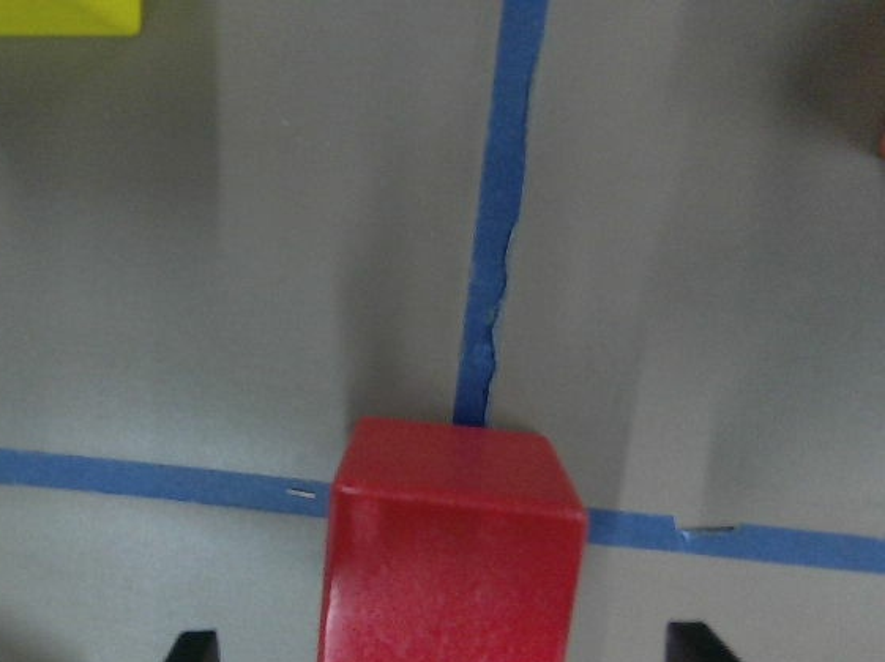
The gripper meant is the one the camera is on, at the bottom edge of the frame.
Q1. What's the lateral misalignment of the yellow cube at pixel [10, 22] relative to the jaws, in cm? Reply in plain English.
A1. The left-right offset of the yellow cube at pixel [10, 22] with respect to the end effector is 9.2 centimeters left.

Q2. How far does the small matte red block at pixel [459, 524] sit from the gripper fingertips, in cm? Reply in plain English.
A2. Measured at the fingertips, my distance to the small matte red block at pixel [459, 524] is 3.6 centimeters.

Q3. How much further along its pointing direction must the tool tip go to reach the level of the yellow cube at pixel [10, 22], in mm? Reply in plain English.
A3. The forward offset of the yellow cube at pixel [10, 22] from the gripper's fingertips along the tool axis is 10 millimeters.

